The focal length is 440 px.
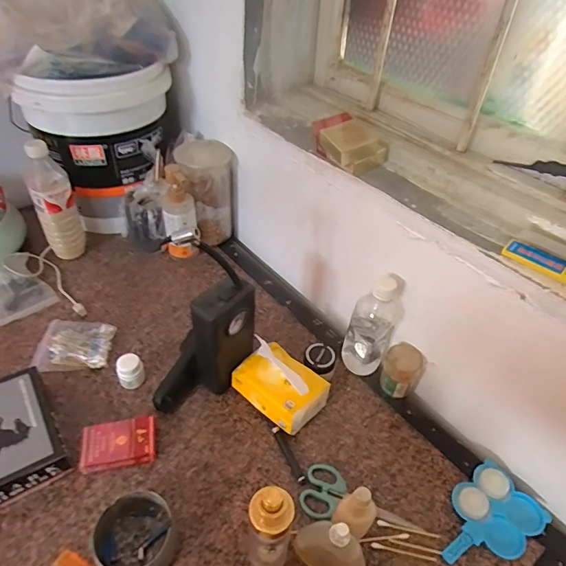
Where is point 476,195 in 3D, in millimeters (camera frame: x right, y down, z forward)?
(240, -109, 547)

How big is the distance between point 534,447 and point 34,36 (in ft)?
3.126

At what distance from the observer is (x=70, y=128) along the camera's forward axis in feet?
2.464

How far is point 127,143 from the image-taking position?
31.15 inches

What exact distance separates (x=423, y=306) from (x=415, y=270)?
0.178 feet

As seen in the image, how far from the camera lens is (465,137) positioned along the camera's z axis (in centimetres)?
56.9

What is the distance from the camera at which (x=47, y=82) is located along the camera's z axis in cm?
65.9

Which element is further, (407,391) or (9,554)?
(407,391)

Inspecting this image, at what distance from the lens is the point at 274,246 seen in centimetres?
85.9

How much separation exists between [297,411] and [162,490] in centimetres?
19.5

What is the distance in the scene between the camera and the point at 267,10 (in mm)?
669

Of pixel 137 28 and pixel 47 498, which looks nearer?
pixel 47 498

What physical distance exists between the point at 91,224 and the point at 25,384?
0.387 metres

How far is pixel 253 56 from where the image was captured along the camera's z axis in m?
0.702

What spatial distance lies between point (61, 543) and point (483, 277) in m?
0.576

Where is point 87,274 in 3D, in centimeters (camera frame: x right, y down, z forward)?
(-36.5, -1.6, 82.5)

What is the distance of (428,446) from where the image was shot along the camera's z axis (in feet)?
2.020

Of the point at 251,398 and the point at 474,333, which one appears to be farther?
the point at 251,398

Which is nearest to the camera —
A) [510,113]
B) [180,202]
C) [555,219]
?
[555,219]

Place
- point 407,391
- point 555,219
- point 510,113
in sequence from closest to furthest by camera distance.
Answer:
point 555,219 < point 510,113 < point 407,391

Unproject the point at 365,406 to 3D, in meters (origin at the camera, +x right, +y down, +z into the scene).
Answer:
(0.123, 0.184, 0.657)

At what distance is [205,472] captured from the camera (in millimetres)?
574

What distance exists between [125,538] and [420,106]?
67.7 centimetres
